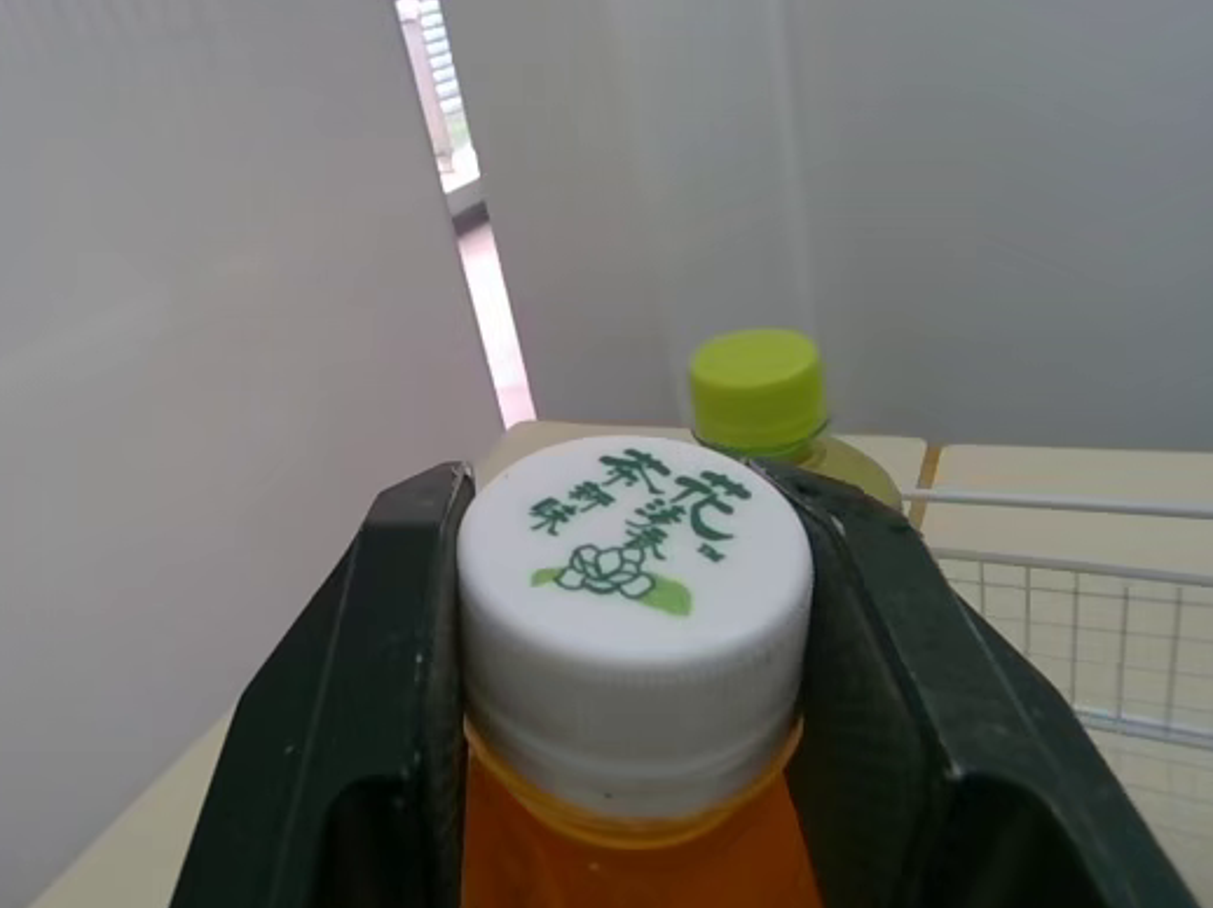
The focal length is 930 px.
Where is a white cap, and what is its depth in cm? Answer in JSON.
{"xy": [633, 565], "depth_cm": 7.6}
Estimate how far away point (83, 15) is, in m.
0.59
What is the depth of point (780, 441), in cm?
19.7
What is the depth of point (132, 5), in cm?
61.8
